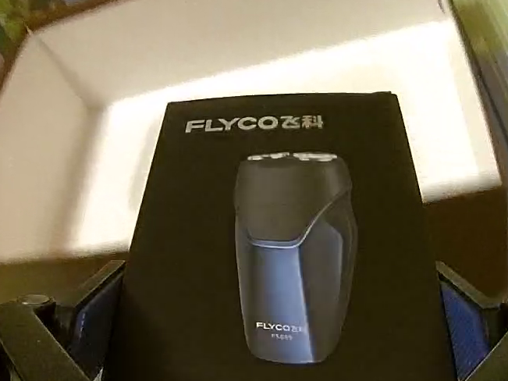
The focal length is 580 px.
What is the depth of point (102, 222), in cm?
45.1
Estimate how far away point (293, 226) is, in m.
0.108
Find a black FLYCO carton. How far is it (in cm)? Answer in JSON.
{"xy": [279, 283], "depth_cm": 10.3}
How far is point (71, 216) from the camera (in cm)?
46.1
